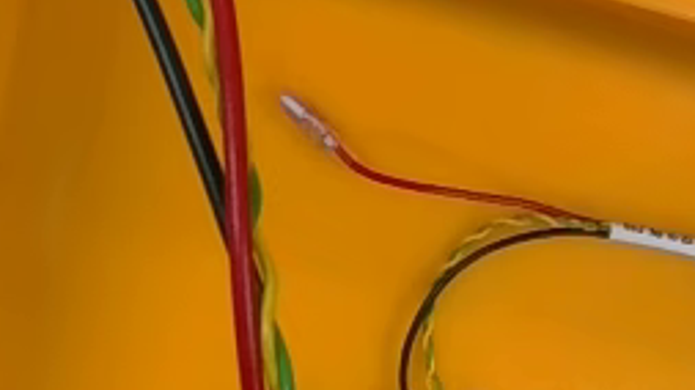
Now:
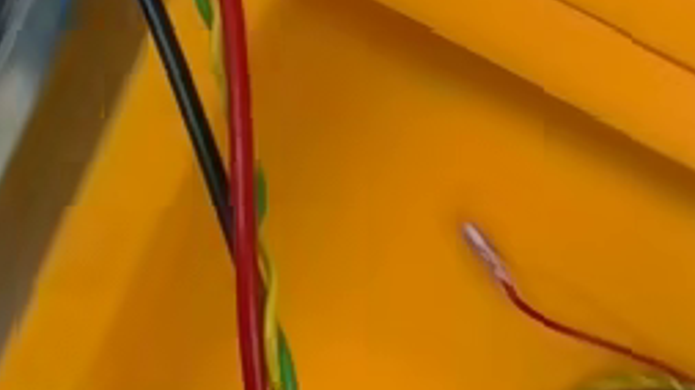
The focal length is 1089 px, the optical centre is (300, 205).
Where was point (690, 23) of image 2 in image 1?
out of view
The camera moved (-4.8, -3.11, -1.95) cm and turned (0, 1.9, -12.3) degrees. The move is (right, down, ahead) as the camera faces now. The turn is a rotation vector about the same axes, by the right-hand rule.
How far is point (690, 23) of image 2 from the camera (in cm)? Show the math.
In image 1: out of view, so can't triangulate
Estimated depth: about 19.2 cm
